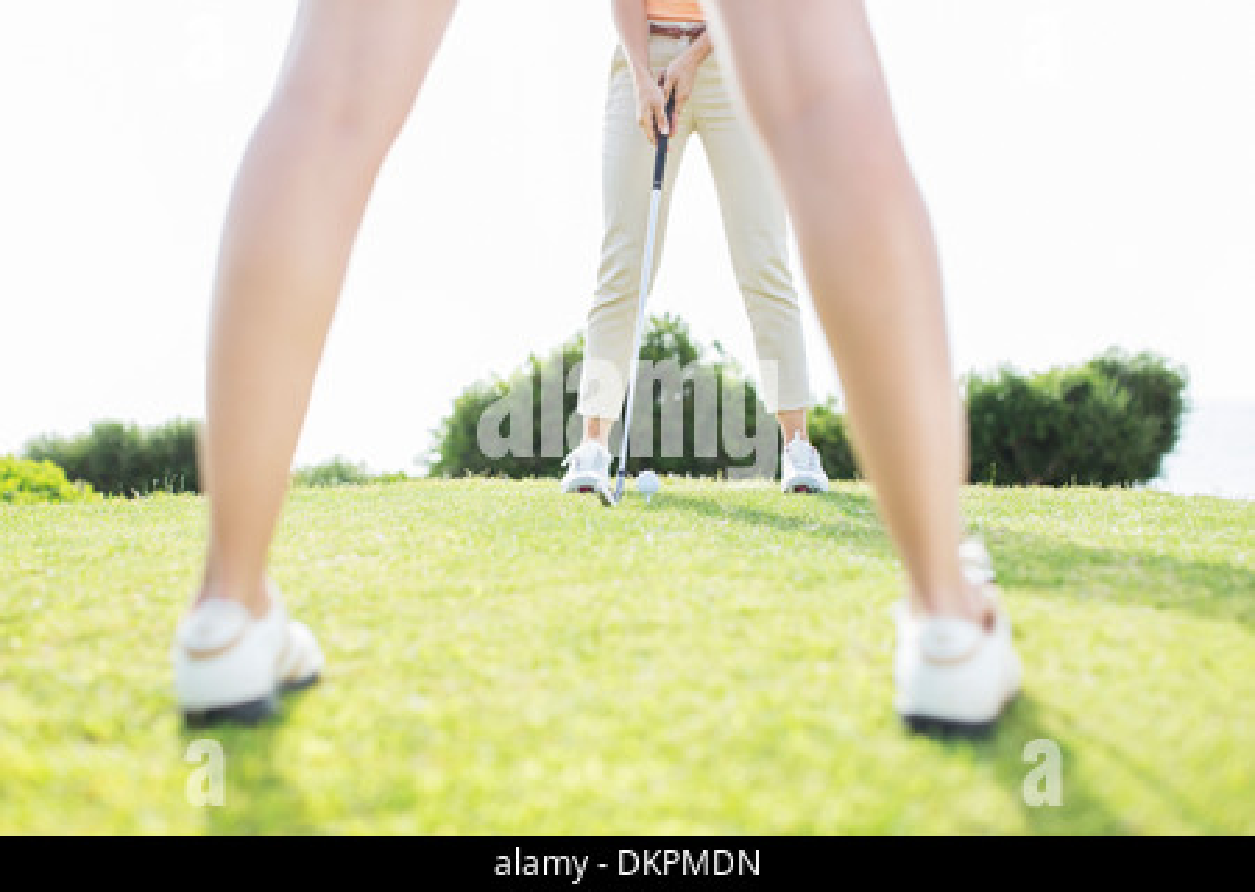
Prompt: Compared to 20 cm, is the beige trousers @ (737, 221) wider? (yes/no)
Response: yes

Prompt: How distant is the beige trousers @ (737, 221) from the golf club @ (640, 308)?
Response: 29 cm

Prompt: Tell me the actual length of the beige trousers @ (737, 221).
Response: 84 cm

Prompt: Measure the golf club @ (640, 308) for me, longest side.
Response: 87 cm

